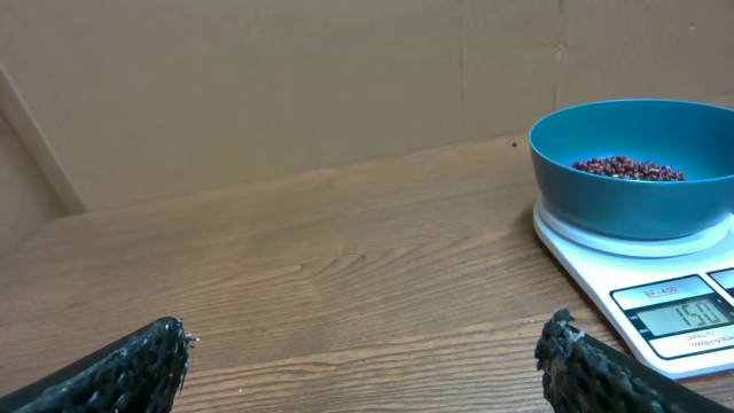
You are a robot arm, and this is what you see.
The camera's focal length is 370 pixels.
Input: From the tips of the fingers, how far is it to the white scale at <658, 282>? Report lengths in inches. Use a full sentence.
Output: Right now, the white scale at <658, 282> is 10.9 inches from the gripper tips.
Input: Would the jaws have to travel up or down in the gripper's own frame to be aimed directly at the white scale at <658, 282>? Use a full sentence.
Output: In gripper coordinates, pointing straight at the white scale at <658, 282> requires the gripper to move down.
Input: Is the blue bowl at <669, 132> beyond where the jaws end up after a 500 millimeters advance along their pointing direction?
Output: No.
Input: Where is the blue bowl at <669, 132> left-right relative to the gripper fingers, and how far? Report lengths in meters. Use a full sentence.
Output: Lining my fingers up with the blue bowl at <669, 132> takes a sideways move of 0.283 meters right.
